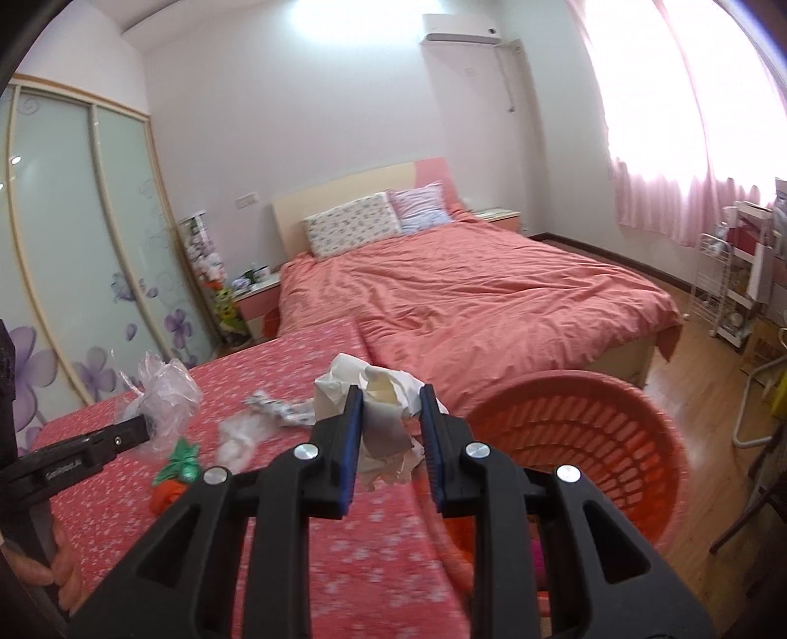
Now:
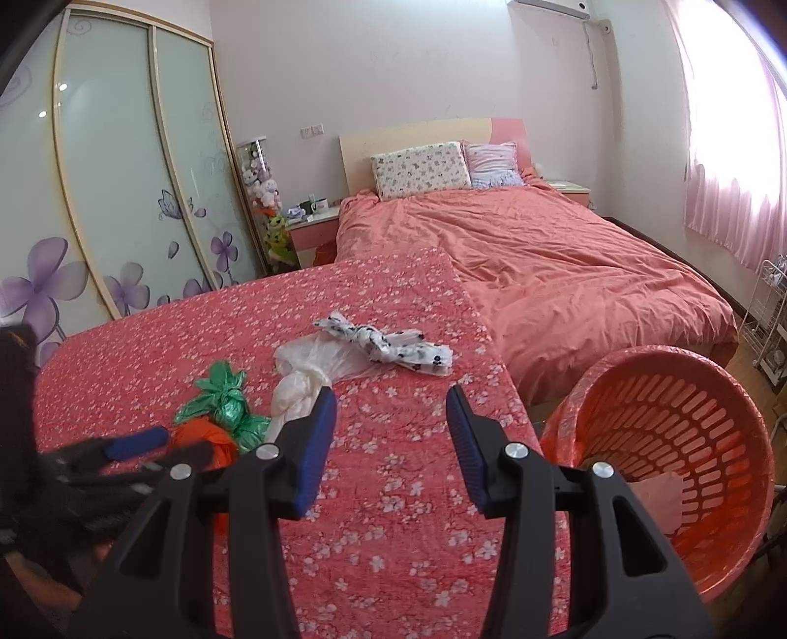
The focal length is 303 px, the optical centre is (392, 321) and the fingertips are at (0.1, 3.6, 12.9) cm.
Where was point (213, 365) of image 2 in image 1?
[175, 440]
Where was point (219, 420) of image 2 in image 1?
[181, 480]
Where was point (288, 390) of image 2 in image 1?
[225, 454]
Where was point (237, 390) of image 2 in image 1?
[193, 458]
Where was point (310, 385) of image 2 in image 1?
[240, 449]
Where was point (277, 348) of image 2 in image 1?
[220, 423]
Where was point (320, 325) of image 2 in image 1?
[247, 402]
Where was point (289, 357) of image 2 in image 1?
[228, 430]
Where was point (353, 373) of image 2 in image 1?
[270, 437]
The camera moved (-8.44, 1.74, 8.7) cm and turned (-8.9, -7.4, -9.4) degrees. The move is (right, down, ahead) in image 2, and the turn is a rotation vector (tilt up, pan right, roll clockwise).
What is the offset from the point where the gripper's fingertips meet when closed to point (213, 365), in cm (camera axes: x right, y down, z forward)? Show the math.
In image 1: (175, 440)
Lens distortion: too large to triangulate
Estimated depth ≈ 30.2 cm
Right of the camera ≈ -20.5 cm
Down from the camera ≈ 5.0 cm
From the fingertips = (right, down, depth) - fingertips = (-20.5, 5.0, 30.2) - (0.1, 3.6, 12.9) = (-20.6, 1.4, 17.3) cm
Would closing now pinch that exact spot? no
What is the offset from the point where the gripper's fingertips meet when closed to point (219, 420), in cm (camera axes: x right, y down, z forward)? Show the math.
In image 1: (181, 480)
Lens distortion: too large to triangulate
Estimated depth ≈ 22.4 cm
Right of the camera ≈ -15.2 cm
Down from the camera ≈ 8.6 cm
From the fingertips = (right, down, depth) - fingertips = (-15.2, 8.6, 22.4) - (0.1, 3.6, 12.9) = (-15.3, 5.0, 9.5) cm
Would closing now pinch that exact spot? no
